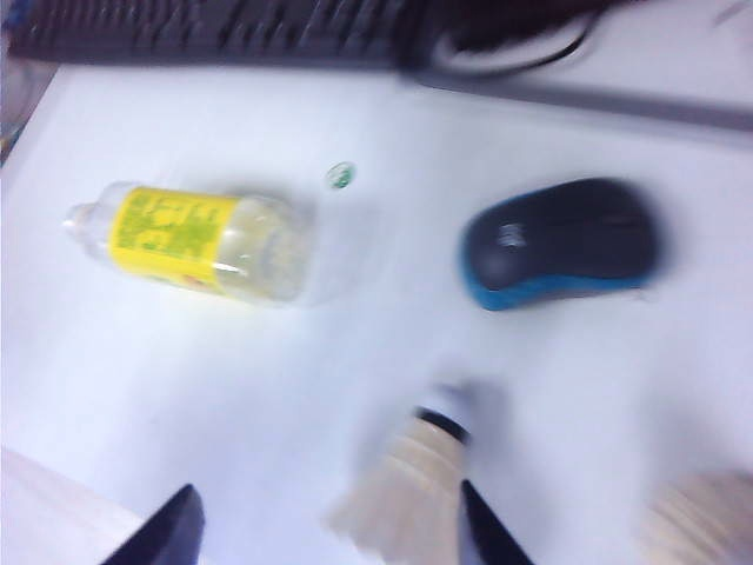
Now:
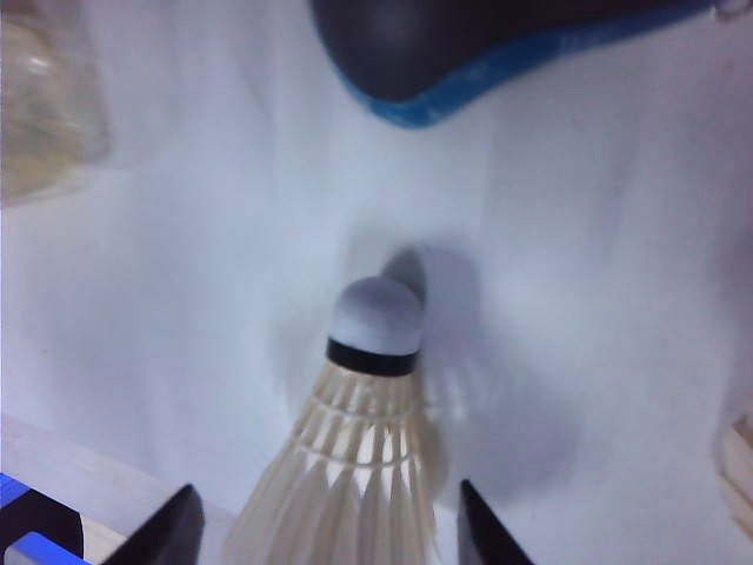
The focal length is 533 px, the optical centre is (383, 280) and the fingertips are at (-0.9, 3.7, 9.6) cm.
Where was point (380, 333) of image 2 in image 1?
[455, 408]
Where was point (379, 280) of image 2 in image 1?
[454, 387]
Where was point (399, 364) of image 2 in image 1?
[460, 432]
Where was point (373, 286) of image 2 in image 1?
[453, 385]
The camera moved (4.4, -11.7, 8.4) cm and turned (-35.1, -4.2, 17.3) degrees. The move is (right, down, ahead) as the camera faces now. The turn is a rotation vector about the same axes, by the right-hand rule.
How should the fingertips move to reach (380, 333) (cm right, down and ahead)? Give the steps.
In image 1: (455, 408)
Lens distortion: small
Without the rotation = (455, 408) rotated by (35.1, 4.2, -17.3) degrees = (486, 36)
Disparity in y = 36 - 333 = -297 px
Pixels from centre = 36 - 280 = -244 px
Depth = (focal length · move down - pixels from centre · move ahead) / disparity = (533 · (-11.7) - (-244) · 8.4) / (-297) = (-6236.1 - (-2049.6)) / (-297) = -4186.5 / (-297) = 14.1 cm
Right of the camera = (x - centre x) · depth / focal length = (380 - 383) · 14.1 / 533 = -0.1 cm
Down from the camera = (y - centre y) · depth / focal length = (333 - 280) · 14.1 / 533 = 1.4 cm
From the fingertips = (right, down, depth) - fingertips = (-0.1, 1.4, 14.1) - (-0.9, 3.7, 9.6) = (0.8, -2.3, 4.5) cm
Is that point where the fingertips would close? no
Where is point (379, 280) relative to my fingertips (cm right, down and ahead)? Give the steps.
In image 1: (454, 387)
Lens distortion: small
Without the rotation = (454, 387) rotated by (35.1, 4.2, -17.3) degrees = (481, 13)
Disparity in y = 13 - 280 = -267 px
Pixels from centre = 13 - 280 = -267 px
Depth = (focal length · move down - pixels from centre · move ahead) / disparity = (533 · (-11.7) - (-267) · 8.4) / (-267) = (-6236.1 - (-2242.8)) / (-267) = -3993.3 / (-267) = 15.0 cm
Right of the camera = (x - centre x) · depth / focal length = (379 - 383) · 15.0 / 533 = -0.1 cm
Down from the camera = (y - centre y) · depth / focal length = (280 - 280) · 15.0 / 533 = 0.0 cm
From the fingertips = (right, down, depth) - fingertips = (-0.1, 0.0, 15.0) - (-0.9, 3.7, 9.6) = (0.8, -3.7, 5.4) cm
Is that point where the fingertips would close? no
